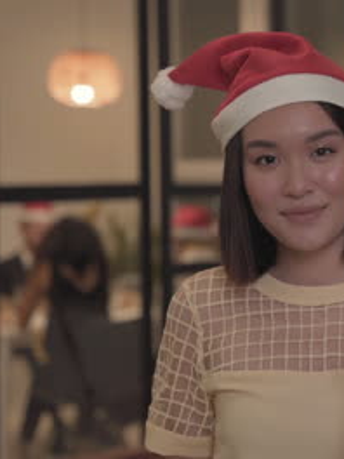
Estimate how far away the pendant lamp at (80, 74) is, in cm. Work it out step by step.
Endpoints: (46, 79), (123, 79)
Actual size: about 24.1 cm
Size in the image = 123 - 46 = 77 px
Focal length: about 1060 px
Distance from the camera = focal length * actual size / size in the image = 1060 * 24.1 / 77 = 331.8 cm
